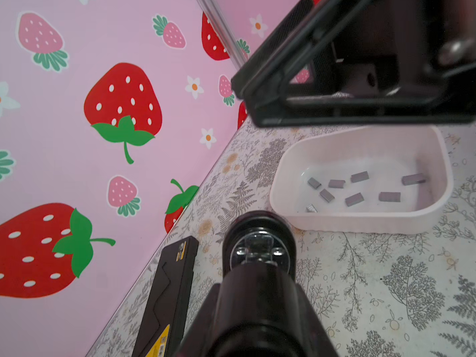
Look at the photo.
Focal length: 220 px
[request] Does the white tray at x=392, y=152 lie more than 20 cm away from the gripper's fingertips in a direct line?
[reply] Yes
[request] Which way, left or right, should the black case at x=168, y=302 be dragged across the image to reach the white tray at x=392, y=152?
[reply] Right
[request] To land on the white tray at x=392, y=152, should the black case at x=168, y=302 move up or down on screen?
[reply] Up
